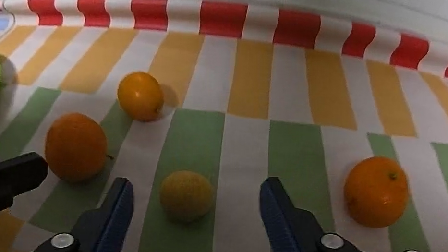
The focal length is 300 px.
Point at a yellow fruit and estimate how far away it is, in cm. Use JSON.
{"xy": [186, 195], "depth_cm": 14.2}
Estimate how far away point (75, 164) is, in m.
0.149
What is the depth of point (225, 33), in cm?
28.8
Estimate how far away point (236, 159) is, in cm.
18.2
